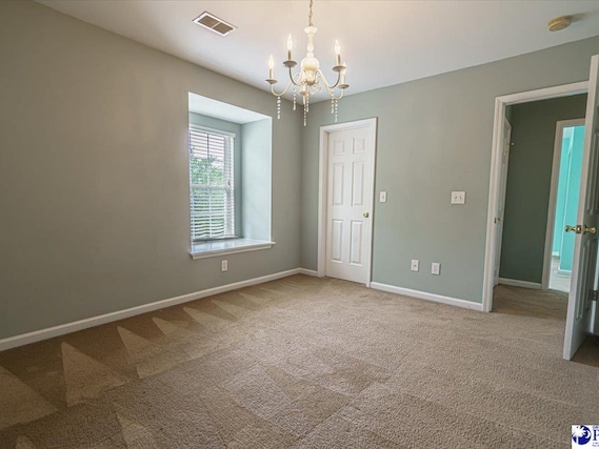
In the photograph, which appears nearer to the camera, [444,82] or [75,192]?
[75,192]

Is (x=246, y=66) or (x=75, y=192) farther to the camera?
(x=246, y=66)

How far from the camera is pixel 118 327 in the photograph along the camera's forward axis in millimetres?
2624

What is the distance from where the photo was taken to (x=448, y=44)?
8.62 ft

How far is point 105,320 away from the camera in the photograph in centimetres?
270

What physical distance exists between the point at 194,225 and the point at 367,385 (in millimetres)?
2919

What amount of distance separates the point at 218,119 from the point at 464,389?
4.02 metres

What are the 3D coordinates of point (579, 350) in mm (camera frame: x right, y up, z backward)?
(2163, -974, -2261)

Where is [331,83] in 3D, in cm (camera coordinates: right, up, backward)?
(38, 168, -356)

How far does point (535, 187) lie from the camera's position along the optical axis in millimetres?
3938

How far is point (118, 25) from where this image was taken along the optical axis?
2511 millimetres

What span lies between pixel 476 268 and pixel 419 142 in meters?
1.52

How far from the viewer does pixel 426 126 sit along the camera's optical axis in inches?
132

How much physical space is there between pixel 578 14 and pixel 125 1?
10.8 ft

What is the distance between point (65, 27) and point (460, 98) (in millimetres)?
3606

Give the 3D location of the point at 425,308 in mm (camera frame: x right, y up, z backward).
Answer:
(1347, -894, -3150)

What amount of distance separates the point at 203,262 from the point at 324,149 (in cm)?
228

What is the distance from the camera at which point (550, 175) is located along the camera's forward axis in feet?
12.6

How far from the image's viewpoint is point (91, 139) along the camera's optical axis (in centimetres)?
253

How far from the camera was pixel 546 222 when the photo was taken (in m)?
3.85

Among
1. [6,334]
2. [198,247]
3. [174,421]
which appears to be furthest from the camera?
[198,247]

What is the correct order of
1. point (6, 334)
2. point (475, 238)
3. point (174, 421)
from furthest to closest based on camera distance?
1. point (475, 238)
2. point (6, 334)
3. point (174, 421)

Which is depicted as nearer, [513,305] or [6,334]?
[6,334]
